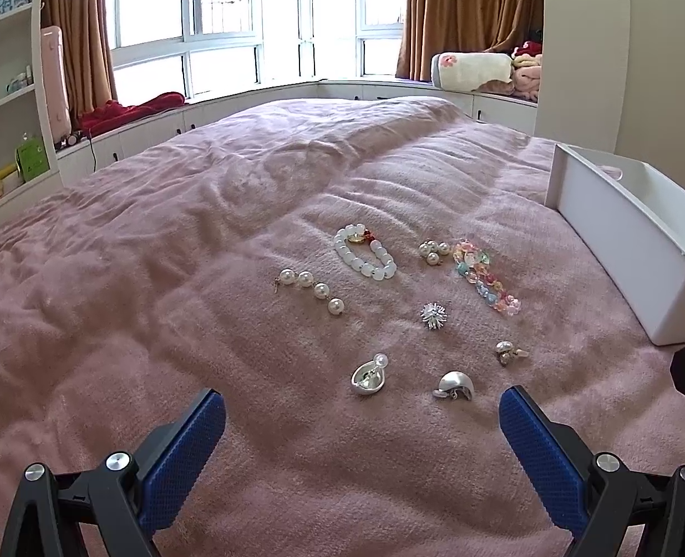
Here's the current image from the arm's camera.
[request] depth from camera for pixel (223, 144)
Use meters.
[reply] 0.759 meters.
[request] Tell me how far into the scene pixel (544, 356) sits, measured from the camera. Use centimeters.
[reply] 22.3 centimeters.
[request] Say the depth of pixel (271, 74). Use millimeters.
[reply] 2456 millimeters.
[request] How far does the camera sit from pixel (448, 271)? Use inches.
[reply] 11.8 inches.
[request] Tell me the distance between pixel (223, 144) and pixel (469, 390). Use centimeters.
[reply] 78.4 centimeters.
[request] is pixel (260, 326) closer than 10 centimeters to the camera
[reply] No.
